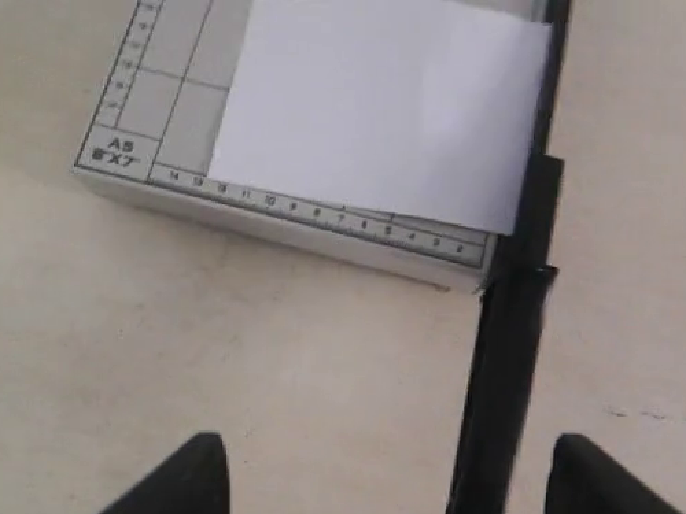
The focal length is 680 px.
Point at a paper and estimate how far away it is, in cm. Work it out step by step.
Position in the image: (390, 106)
Endpoints: (236, 74), (532, 127)
Apparent size = sqrt((532 - 236)^2 + (127 - 74)^2) = 301 px
Real size ≈ 13.0 cm
Distance from the camera = focal length * real size / apparent size = 680 * 13.0 / 301 = 29.4 cm
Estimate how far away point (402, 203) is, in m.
0.279
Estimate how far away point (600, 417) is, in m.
0.296
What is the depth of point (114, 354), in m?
0.300
